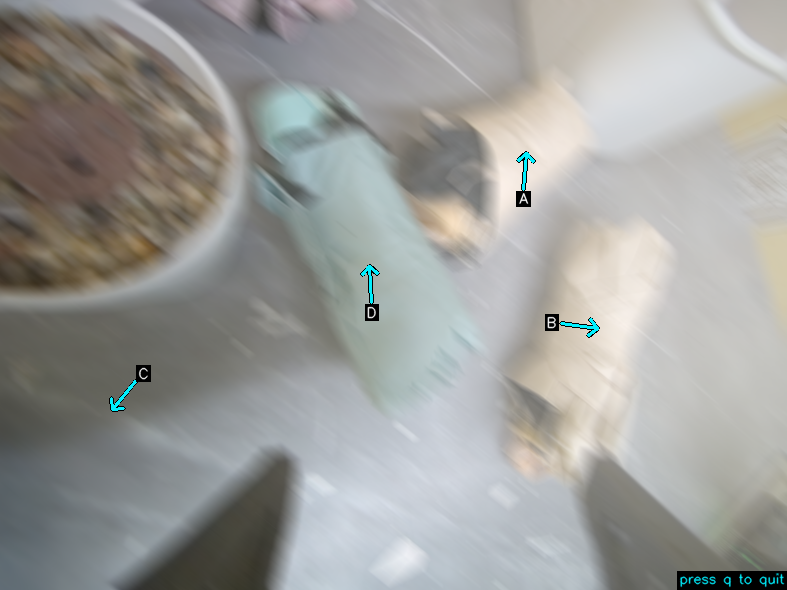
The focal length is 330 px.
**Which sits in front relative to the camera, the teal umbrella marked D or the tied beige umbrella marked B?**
teal umbrella

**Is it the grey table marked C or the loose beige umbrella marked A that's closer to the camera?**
grey table

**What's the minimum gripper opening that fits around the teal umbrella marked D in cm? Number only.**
5.9

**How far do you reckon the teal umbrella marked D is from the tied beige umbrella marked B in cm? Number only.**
15.8

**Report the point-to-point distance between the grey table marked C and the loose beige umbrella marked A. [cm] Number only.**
24.9

